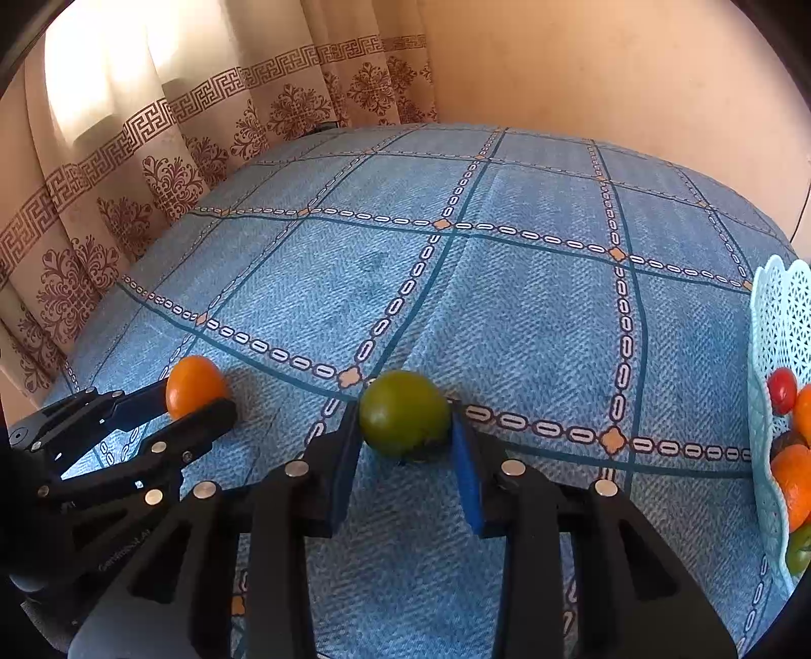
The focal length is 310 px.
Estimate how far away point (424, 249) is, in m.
0.200
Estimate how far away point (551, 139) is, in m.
0.312
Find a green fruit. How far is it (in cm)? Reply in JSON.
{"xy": [404, 412], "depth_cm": 10.4}
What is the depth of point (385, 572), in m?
0.094
